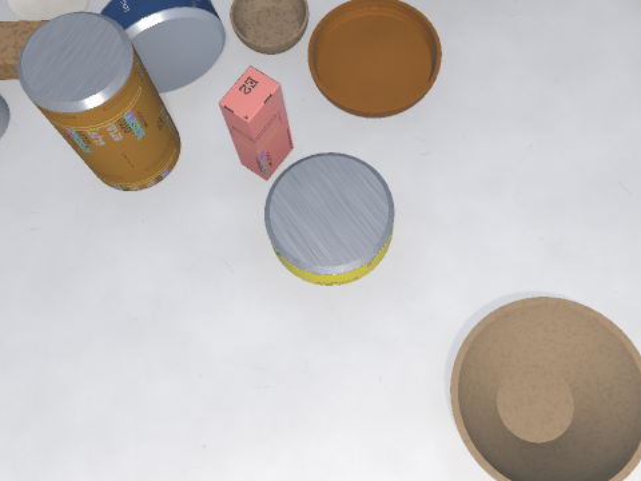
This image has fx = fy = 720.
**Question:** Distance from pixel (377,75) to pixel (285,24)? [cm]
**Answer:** 8.3 cm.

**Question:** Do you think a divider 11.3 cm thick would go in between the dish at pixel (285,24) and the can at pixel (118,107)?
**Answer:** No.

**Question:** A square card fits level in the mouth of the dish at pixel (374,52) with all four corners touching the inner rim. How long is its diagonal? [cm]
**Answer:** 9.1 cm.

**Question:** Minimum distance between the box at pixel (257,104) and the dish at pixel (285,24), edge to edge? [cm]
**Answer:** 5.6 cm.

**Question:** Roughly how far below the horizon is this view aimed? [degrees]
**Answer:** 71°.

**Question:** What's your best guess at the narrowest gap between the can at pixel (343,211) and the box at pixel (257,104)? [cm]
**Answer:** 1.5 cm.

